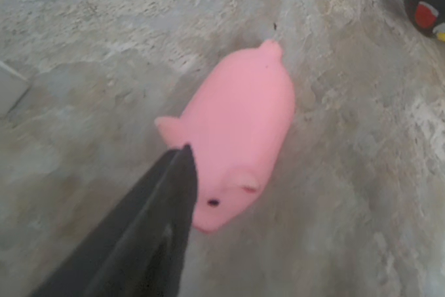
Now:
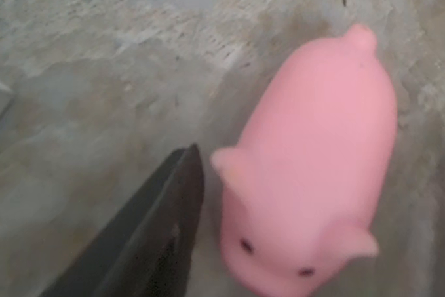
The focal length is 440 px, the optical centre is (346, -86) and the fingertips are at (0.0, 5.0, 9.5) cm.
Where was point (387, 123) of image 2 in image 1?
[284, 108]
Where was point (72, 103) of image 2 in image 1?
[70, 93]
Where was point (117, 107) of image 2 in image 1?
[102, 96]
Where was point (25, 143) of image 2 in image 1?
[35, 119]
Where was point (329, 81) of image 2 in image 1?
[243, 76]
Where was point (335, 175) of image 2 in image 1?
[240, 139]
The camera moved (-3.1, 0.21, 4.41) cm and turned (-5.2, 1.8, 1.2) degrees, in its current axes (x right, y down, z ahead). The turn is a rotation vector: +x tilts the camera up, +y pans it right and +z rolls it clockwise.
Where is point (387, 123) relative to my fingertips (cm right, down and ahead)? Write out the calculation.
Same point in image 1: (284, 108)
Lens distortion: small
With the camera's turn undone = (284, 108) rotated by (5.2, -1.8, -1.2) degrees = (276, 64)
Disparity in x = 276 − 387 = -111 px
Pixels from centre = 276 − 346 = -70 px
Depth = (focal length × move right − pixels from centre × move ahead) ÷ disparity = (440 × (-3.1) − (-70) × 4.41) ÷ (-111) = (-1364 − (-308.7)) ÷ (-111) = -1055.3 ÷ (-111) = 9.5 cm
Right of the camera ≈ 0.9 cm
Down from the camera ≈ 4.2 cm
Offset = (right, down, depth) − fingertips = (0.9, 4.2, 9.5) − (0.0, 5.0, 9.5) = (0.9, -0.8, 0.0) cm
Between the fingers? yes
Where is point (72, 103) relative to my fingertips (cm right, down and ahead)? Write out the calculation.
Same point in image 1: (70, 93)
Lens distortion: small, but non-square pixels can throw off triangulation
Estimated depth ≈ 10.7 cm
Right of the camera ≈ -6.7 cm
Down from the camera ≈ 4.3 cm
Offset = (right, down, depth) − fingertips = (-6.7, 4.3, 10.7) − (0.0, 5.0, 9.5) = (-6.7, -0.7, 1.2) cm
Between the fingers? no
